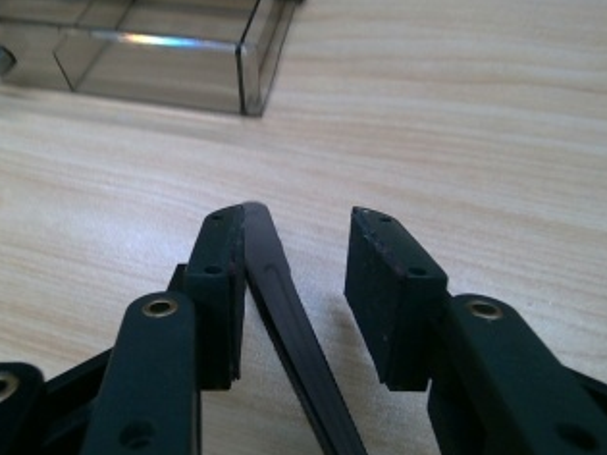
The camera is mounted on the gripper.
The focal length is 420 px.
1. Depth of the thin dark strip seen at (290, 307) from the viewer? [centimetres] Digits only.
10.0
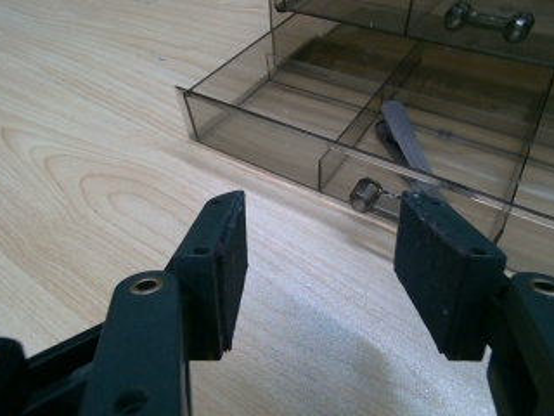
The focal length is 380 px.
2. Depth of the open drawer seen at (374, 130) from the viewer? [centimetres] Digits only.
19.6
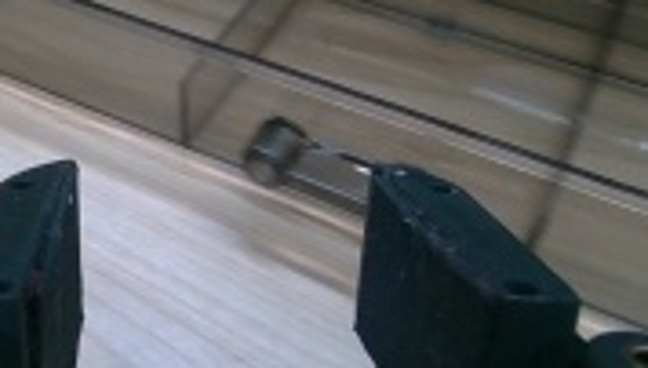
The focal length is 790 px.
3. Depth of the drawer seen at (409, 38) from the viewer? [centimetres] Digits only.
20.7
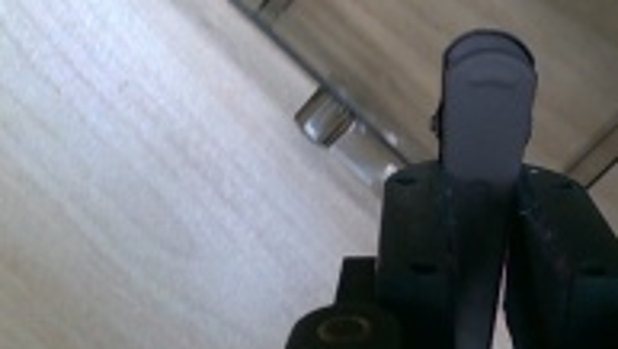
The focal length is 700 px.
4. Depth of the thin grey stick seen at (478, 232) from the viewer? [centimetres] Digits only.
9.4
